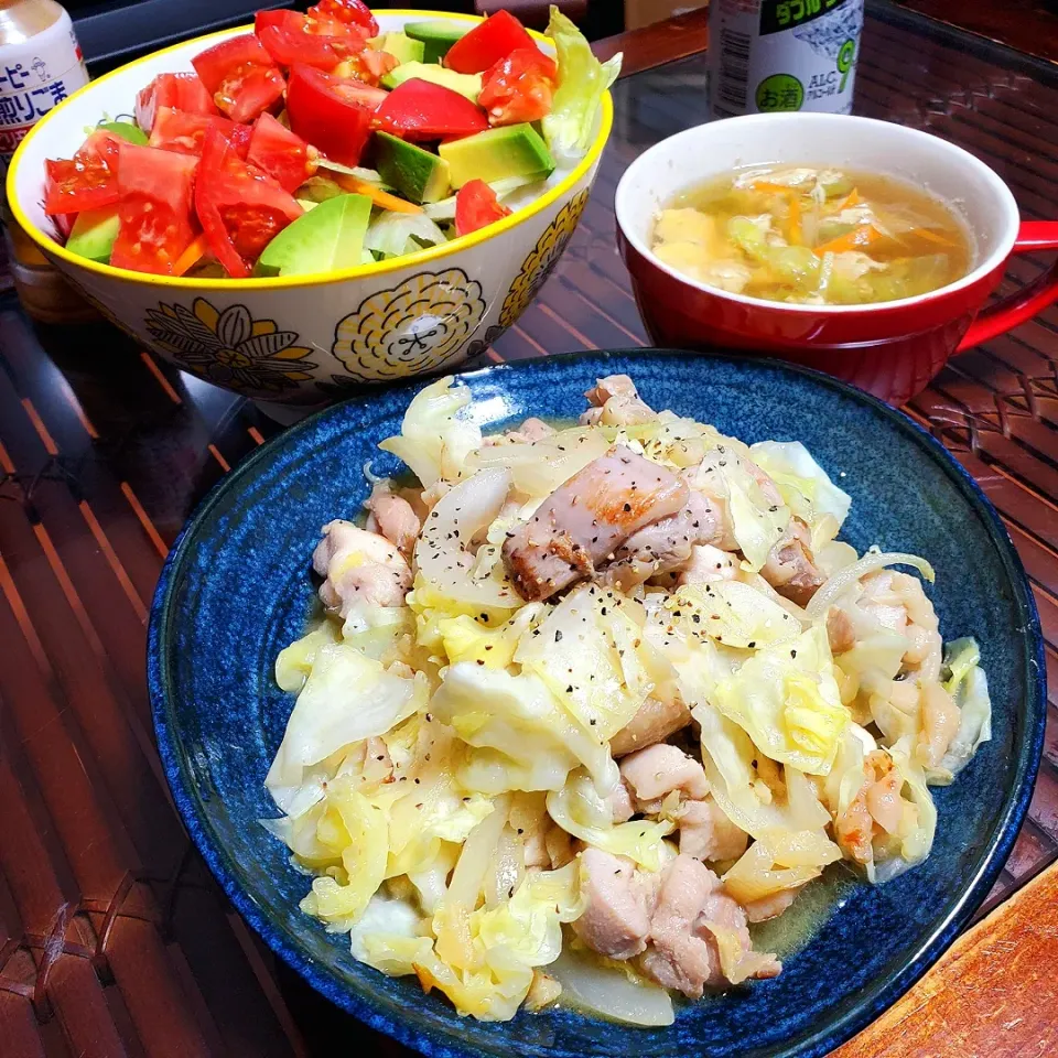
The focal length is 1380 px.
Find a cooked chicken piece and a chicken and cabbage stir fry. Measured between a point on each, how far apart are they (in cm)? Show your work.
Cooked chicken piece: pixel (589, 520), depth ≈ 38.5 cm
Chicken and cabbage stir fry: pixel (607, 711), depth ≈ 35.8 cm
Offset in the image plane ≈ 5.0 cm
Depth offset = 38.5 - 35.8 = 2.7 cm
Straight-line distance = sqrt(offset in the image plane^2 + depth offset^2) = sqrt(5.0^2 + 2.7^2) = 5.7 cm
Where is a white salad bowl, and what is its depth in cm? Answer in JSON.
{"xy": [311, 306], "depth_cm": 41.9}
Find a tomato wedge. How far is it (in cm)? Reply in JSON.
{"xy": [238, 206], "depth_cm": 43.5}
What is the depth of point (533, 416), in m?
0.470
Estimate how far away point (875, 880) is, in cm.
35.6
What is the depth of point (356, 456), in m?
0.453
